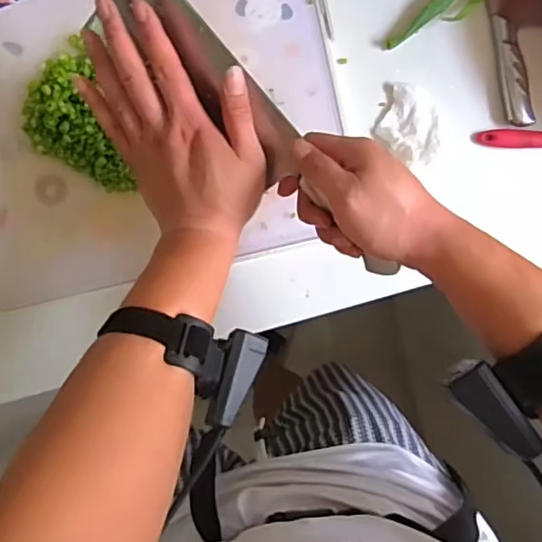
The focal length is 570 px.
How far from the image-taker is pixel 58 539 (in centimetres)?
30.9

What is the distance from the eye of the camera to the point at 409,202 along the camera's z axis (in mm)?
394

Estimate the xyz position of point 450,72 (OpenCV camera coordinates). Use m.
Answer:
(0.206, -0.228, 0.613)

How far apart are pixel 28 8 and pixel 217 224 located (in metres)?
0.314

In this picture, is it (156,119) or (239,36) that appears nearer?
(156,119)

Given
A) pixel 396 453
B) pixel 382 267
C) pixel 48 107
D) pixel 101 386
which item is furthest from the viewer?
pixel 396 453

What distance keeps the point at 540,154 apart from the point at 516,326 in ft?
1.248

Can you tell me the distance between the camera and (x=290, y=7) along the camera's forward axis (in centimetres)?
57.8

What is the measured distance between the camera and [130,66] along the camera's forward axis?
16.44 inches

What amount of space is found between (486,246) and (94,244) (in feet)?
1.300

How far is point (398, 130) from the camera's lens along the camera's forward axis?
615mm

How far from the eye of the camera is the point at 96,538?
1.049 feet

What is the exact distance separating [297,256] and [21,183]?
295 millimetres

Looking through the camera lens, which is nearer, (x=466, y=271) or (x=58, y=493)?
(x=58, y=493)

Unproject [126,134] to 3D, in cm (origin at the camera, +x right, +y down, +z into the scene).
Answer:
(-11.3, -11.1, 44.7)

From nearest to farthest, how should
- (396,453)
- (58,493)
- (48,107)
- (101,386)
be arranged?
1. (58,493)
2. (101,386)
3. (48,107)
4. (396,453)

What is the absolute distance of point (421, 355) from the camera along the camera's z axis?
1.278 m

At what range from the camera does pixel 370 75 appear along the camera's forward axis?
0.611 m

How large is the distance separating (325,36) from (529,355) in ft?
1.281

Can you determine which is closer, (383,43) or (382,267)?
(382,267)

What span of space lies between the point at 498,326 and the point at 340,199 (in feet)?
0.453

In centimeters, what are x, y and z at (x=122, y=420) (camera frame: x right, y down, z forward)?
(-8.4, 8.3, 34.7)

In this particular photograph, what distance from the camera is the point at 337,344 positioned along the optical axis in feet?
6.176
